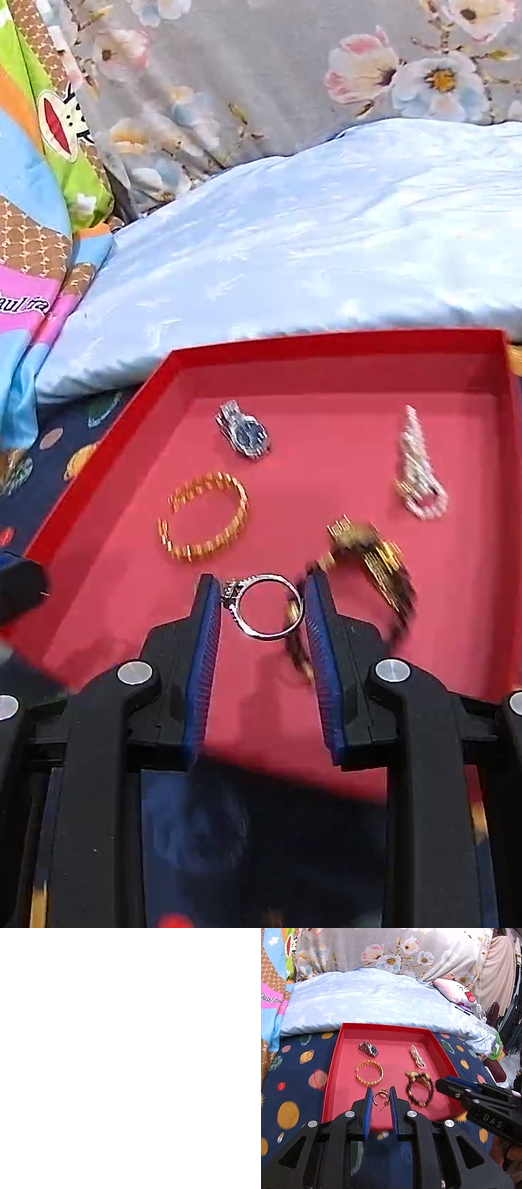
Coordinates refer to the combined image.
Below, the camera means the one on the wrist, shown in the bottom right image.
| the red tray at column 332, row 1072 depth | 19 centimetres. |
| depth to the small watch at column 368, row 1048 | 27 centimetres. |
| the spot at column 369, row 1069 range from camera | 25 centimetres. |
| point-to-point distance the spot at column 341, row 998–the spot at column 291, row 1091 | 38 centimetres. |
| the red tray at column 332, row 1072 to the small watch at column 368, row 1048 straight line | 11 centimetres. |
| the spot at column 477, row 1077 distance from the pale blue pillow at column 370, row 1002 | 45 centimetres. |
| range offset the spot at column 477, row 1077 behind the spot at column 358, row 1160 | 19 centimetres. |
